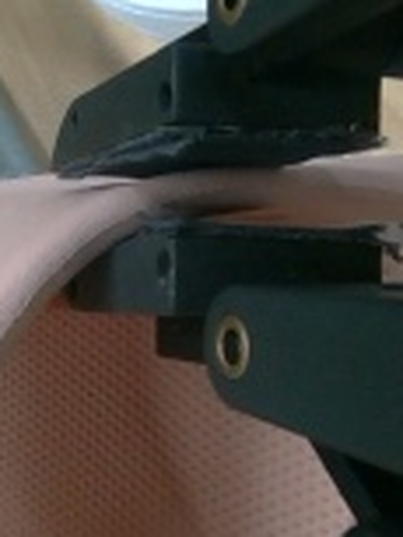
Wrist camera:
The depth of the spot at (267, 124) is 8 centimeters.
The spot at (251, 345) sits 7 centimeters from the camera.
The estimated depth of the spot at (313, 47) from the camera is 7 centimeters.
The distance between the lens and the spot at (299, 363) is 7 centimeters.
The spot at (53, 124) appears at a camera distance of 25 centimeters.
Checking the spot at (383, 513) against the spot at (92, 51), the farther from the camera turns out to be the spot at (92, 51).
